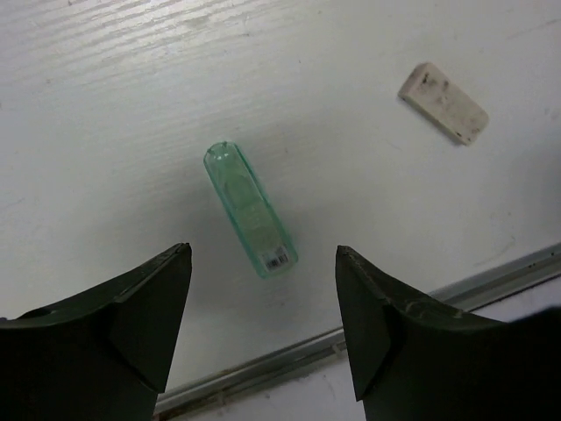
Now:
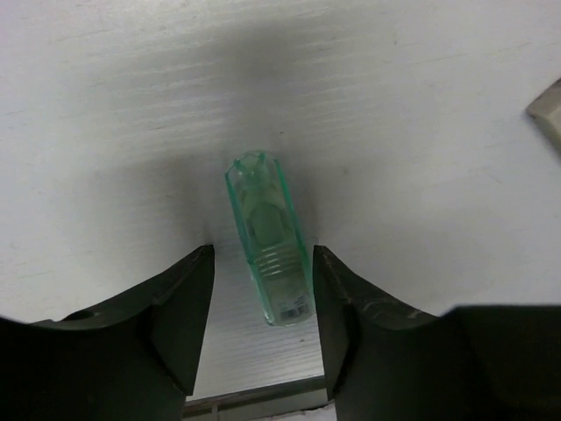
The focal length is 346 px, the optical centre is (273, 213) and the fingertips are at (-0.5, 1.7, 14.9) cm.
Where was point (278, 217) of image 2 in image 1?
[247, 184]
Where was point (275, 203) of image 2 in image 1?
[242, 174]
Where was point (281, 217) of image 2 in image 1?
[249, 184]
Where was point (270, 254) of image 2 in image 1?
[247, 214]
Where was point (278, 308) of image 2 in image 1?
[262, 259]
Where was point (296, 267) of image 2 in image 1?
[269, 222]
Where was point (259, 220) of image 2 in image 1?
[233, 189]
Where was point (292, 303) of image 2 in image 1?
[273, 253]
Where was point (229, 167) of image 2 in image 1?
[204, 154]
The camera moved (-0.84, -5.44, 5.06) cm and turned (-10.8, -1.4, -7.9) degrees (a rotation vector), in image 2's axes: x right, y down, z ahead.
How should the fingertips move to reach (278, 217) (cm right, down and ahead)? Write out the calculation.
In image 1: (247, 184)
Lens distortion: small
Corrected for the turn = (247, 184) rotated by (10.8, 1.4, 7.9) degrees = (264, 114)
Disparity in y = 114 - 217 = -103 px
Pixels from centre = 114 - 213 = -99 px
Depth = (focal length · move down - pixels from centre · move ahead) / disparity = (346 · (-5.44) - (-99) · 5.06) / (-103) = (-1882.24 - (-500.94)) / (-103) = -1381.3 / (-103) = 13.4 cm
Right of the camera = (x - centre x) · depth / focal length = (278 - 273) · 13.4 / 346 = 0.2 cm
Down from the camera = (y - centre y) · depth / focal length = (217 - 213) · 13.4 / 346 = 0.2 cm
Offset = (right, down, depth) - fingertips = (0.2, 0.2, 13.4) - (-0.5, 1.7, 14.9) = (0.7, -1.5, -1.5) cm
If I closed now, would that point be between the fingertips? no
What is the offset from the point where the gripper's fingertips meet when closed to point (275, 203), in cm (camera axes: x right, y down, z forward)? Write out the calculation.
In image 1: (242, 174)
Lens distortion: small
Corrected for the turn = (242, 174) rotated by (10.8, 1.4, 7.9) degrees = (260, 102)
Disparity in y = 102 - 203 = -101 px
Pixels from centre = 102 - 213 = -111 px
Depth = (focal length · move down - pixels from centre · move ahead) / disparity = (346 · (-5.44) - (-111) · 5.06) / (-101) = (-1882.24 - (-561.66)) / (-101) = -1320.58 / (-101) = 13.1 cm
Right of the camera = (x - centre x) · depth / focal length = (275 - 273) · 13.1 / 346 = 0.1 cm
Down from the camera = (y - centre y) · depth / focal length = (203 - 213) · 13.1 / 346 = -0.4 cm
Offset = (right, down, depth) - fingertips = (0.1, -0.4, 13.1) - (-0.5, 1.7, 14.9) = (0.6, -2.1, -1.8) cm
If I closed now, would that point be between the fingertips? no
